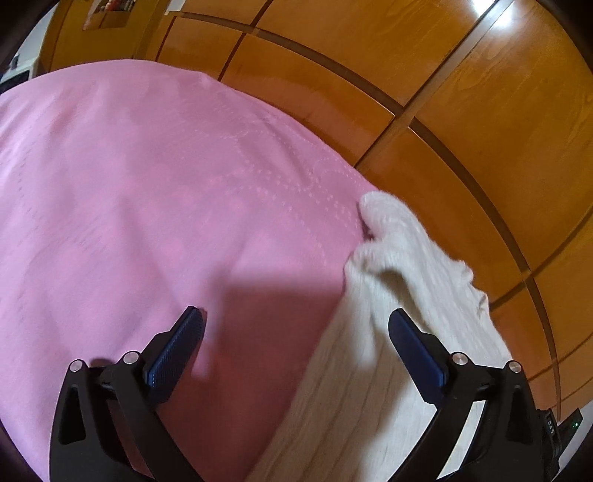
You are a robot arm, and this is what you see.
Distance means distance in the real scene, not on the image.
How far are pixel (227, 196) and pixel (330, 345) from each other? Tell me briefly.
Going straight from pixel (227, 196) to pixel (330, 345) covers 12.5 centimeters.

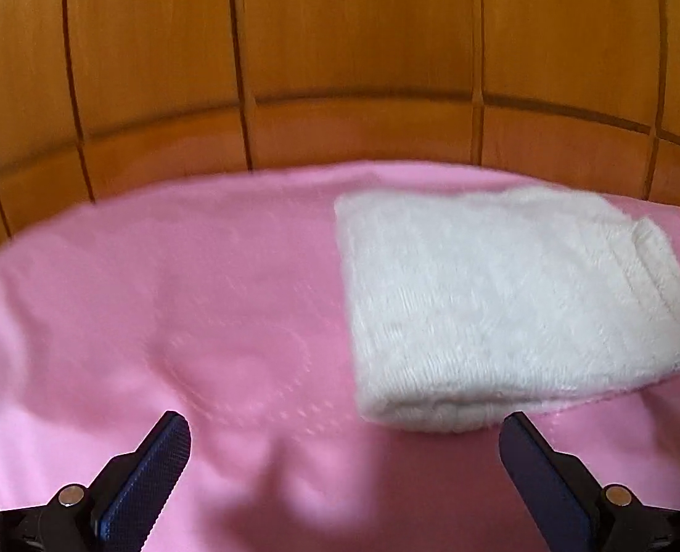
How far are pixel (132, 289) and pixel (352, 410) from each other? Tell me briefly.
Going straight from pixel (132, 289) to pixel (352, 410) covers 24.6 centimeters.

